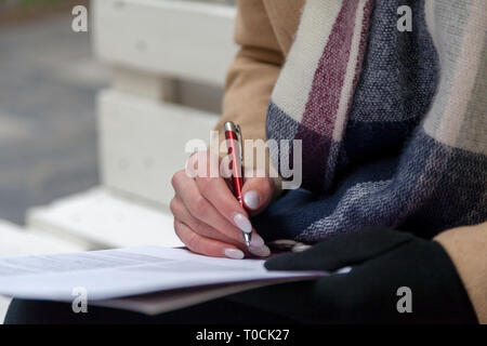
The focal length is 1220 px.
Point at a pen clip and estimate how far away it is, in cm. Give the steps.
Pixel: (239, 141)
Opposite edges: (237, 124), (242, 161)
Size in pixels = √((242 − 237)² + (161 − 124)²) = 37 px
True size ≈ 3.9 cm
Distance = focal length × true size / size in pixels = 1220 × 3.9 / 37 = 128.6 cm
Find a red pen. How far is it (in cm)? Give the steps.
Pixel: (236, 163)
Opposite edges: (231, 121), (247, 245)
Size in pixels = √((247 − 231)² + (245 − 121)²) = 125 px
True size ≈ 12.8 cm
Distance = focal length × true size / size in pixels = 1220 × 12.8 / 125 = 124.9 cm
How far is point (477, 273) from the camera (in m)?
1.015
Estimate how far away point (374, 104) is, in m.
1.144
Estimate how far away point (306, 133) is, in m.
1.169
